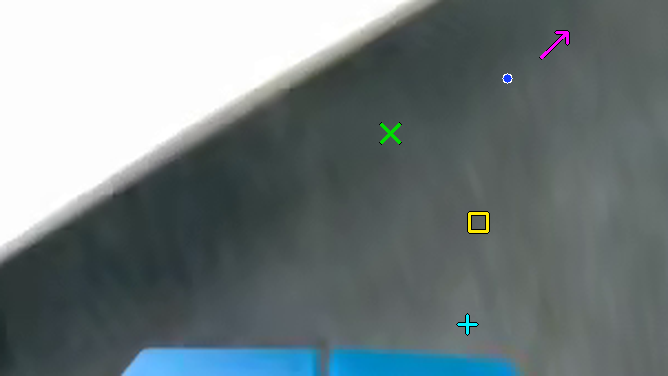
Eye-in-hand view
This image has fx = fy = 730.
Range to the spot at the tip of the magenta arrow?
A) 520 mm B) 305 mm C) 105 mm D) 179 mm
B) 305 mm
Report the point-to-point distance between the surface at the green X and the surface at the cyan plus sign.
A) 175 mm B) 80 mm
B) 80 mm
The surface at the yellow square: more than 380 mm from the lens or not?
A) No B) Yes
A) No
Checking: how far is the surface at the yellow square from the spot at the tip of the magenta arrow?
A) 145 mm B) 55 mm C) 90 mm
C) 90 mm
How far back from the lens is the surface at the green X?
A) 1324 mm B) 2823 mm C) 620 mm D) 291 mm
D) 291 mm
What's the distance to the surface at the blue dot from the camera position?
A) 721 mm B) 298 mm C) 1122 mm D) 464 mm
B) 298 mm
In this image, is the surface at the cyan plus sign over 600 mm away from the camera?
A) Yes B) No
B) No
